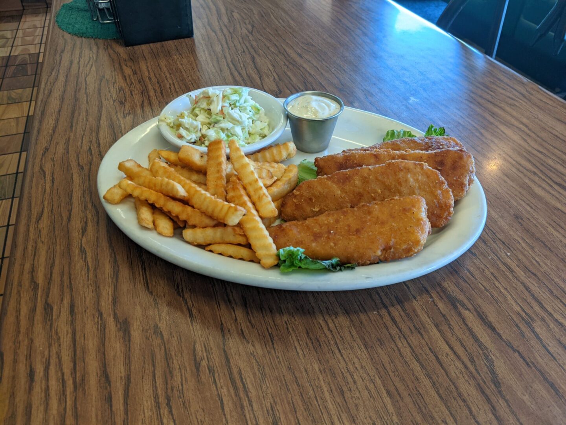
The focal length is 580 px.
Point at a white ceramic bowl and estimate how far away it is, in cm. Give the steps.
Position in the image: (257, 97)
Opposite edges: (159, 116), (286, 117)
Span in the image = √((286 - 159)² + (117 - 116)²) = 127 px
Actual span ≈ 13.0 cm
Distance = focal length × actual span / span in the image = 580 × 13.0 / 127 = 59.4 cm
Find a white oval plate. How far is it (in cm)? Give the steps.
Position in the image: (293, 280)
Opposite edges: (100, 198), (479, 232)
Span in the image = √((479 - 100)² + (232 - 198)²) = 381 px
Actual span ≈ 29.0 cm
Distance = focal length × actual span / span in the image = 580 × 29.0 / 381 = 44.1 cm
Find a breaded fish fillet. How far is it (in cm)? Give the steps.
Position in the image: (371, 190)
Opposite edges: (283, 199), (447, 185)
Span in the image = √((447 - 283)² + (199 - 185)²) = 165 px
Actual span ≈ 13.4 cm
Distance = focal length × actual span / span in the image = 580 × 13.4 / 165 = 47.1 cm
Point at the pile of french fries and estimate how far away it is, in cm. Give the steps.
Position in the image: (212, 196)
Opposite edges: (110, 187), (280, 203)
Span in the image = √((280 - 110)² + (203 - 187)²) = 171 px
Actual span ≈ 13.3 cm
Distance = focal length × actual span / span in the image = 580 × 13.3 / 171 = 45.1 cm
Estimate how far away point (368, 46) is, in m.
0.811
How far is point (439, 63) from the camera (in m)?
0.763
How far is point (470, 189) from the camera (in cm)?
49.0
